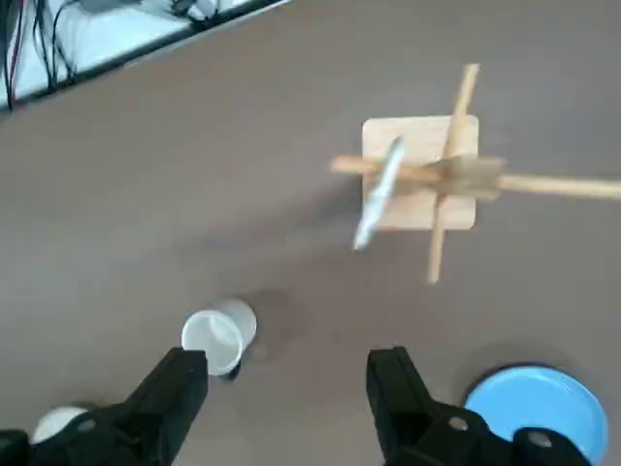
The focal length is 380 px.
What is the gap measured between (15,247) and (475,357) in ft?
2.709

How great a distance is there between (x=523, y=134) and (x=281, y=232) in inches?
14.75

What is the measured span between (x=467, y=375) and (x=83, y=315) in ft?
2.205

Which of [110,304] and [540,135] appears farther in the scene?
[110,304]

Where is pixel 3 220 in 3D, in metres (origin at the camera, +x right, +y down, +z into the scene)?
(-0.570, -0.030, 0.683)

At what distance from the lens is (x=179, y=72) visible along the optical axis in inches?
23.08

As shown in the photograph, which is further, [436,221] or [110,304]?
[110,304]

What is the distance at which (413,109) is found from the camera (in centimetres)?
53.4

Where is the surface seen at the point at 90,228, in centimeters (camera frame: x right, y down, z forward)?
(-39.1, -1.5, 65.5)

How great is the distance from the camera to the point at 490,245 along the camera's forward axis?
0.544 m

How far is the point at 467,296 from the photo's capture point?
0.561 m

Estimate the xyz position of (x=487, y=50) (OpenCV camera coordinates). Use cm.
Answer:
(23.7, -25.4, 50.7)

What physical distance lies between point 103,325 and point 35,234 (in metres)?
0.206

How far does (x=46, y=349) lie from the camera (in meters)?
0.710

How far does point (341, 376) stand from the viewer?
0.615m

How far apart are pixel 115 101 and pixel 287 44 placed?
0.982ft

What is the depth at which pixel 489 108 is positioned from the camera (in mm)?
517

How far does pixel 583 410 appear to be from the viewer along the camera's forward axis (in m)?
0.542

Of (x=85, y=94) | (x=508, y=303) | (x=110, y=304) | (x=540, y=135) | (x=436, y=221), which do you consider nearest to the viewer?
(x=436, y=221)

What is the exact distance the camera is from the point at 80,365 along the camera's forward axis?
0.702 meters

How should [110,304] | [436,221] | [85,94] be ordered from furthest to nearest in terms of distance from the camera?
[110,304] > [85,94] > [436,221]

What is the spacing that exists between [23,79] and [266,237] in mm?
510

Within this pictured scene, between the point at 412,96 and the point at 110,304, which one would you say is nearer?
the point at 412,96
